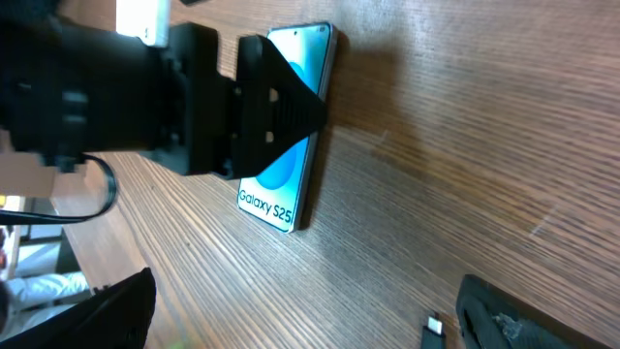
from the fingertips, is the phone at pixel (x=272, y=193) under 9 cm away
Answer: no
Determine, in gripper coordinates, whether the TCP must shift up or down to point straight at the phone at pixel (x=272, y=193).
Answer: down
